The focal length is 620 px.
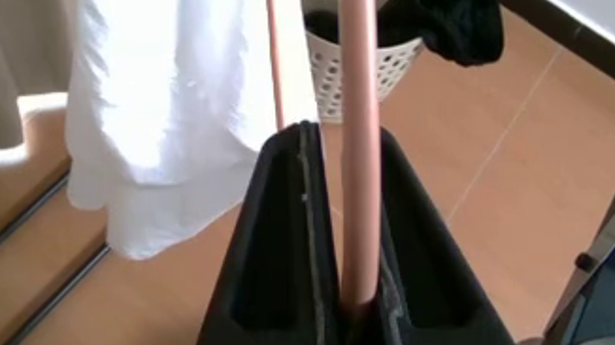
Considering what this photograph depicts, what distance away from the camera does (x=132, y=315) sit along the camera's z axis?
112.5 cm

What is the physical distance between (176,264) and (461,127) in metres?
0.745

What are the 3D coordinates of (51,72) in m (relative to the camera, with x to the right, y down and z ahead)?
(-0.501, -0.196, 1.175)

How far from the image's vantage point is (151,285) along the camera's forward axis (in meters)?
1.158

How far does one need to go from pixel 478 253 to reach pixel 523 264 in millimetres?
104

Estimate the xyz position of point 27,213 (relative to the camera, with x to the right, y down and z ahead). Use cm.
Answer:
(-54.4, 8.0, 116.2)

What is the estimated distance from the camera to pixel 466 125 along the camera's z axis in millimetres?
1487

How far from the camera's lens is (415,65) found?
1546 millimetres

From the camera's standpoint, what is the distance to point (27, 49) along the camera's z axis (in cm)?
109.8

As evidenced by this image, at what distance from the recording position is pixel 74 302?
3.665 ft

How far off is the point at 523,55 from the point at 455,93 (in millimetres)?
254

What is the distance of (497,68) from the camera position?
1.592 m

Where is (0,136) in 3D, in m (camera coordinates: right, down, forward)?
(-0.585, -0.069, 1.139)

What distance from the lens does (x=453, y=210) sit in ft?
4.471

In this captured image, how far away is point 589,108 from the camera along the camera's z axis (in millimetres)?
1584
